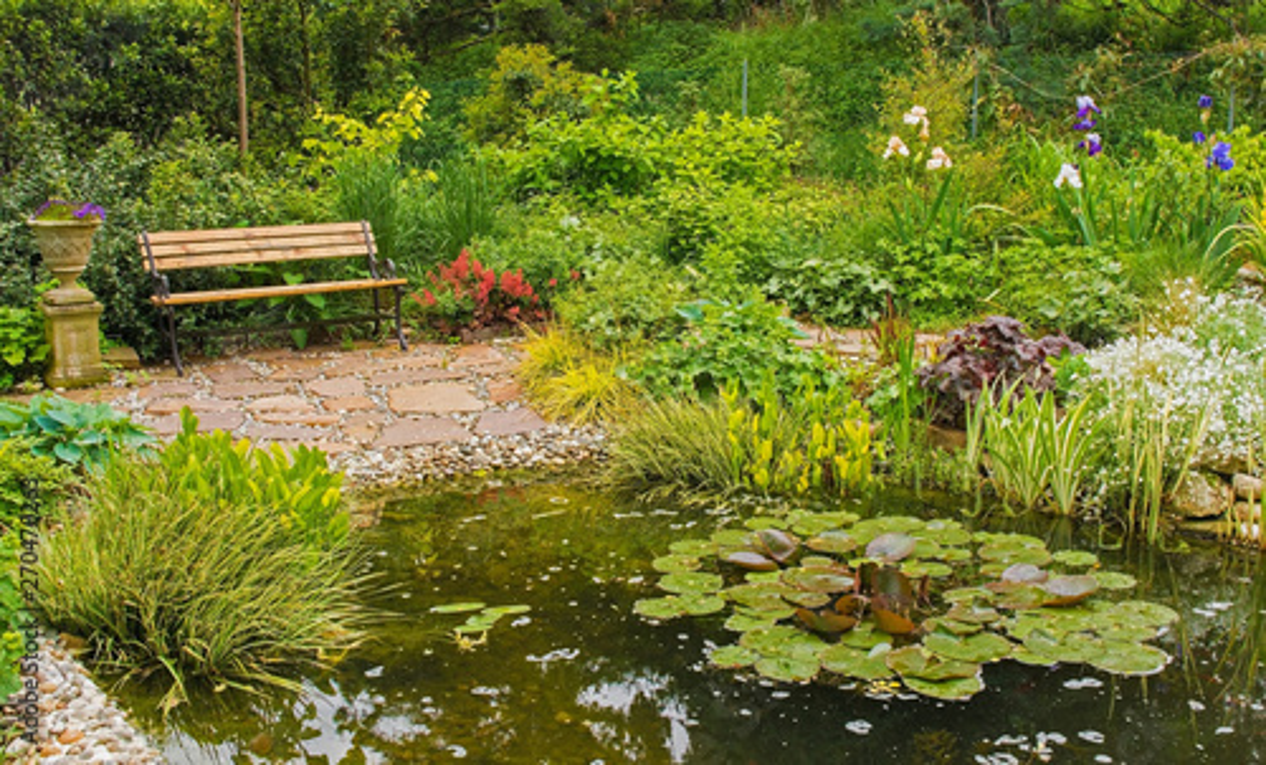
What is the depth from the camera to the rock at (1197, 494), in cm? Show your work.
Edge pixels: (1170, 497), (1232, 496)
Real size parallel to the image plane ≈ 24.8 cm
Size in pixels = √((1232 − 1170)² + (497 − 496)²) = 62 px
Focal length ≈ 1120 px
Distance from the camera = focal length × real size ÷ size in pixels = 1120 × 24.8 ÷ 62 = 448.0 cm
